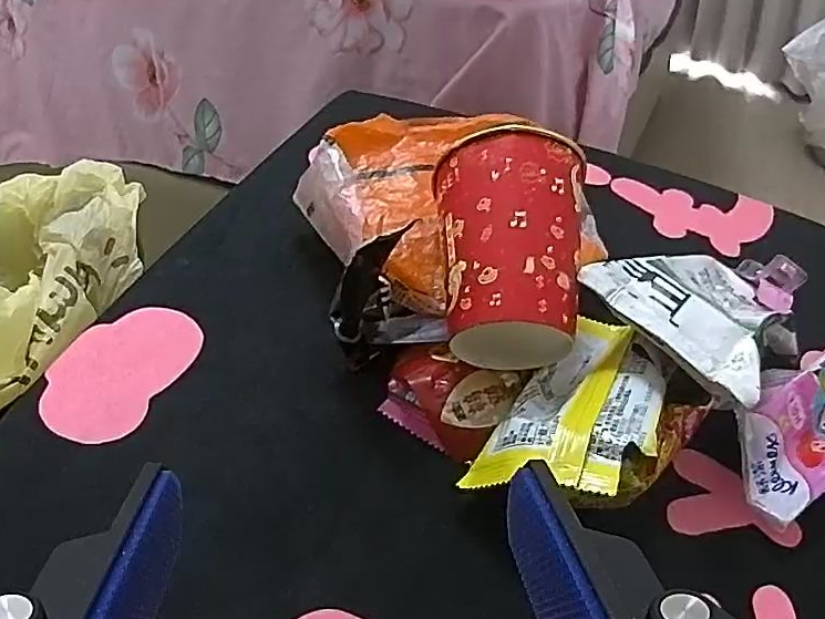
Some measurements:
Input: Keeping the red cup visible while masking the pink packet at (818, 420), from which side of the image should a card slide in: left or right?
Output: Right.
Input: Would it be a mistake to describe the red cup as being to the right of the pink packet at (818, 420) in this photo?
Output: Yes.
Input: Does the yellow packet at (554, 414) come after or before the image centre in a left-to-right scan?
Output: After.
